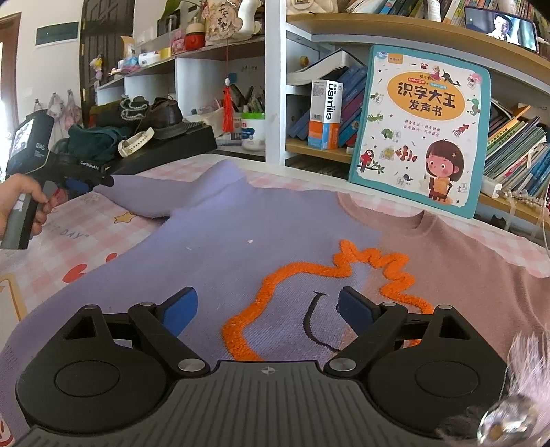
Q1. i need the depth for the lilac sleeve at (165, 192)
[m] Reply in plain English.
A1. Estimated at 0.38 m.

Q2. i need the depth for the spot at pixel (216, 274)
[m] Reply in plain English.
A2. Estimated at 0.21 m.

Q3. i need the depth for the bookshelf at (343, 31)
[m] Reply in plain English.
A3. Estimated at 0.42 m.

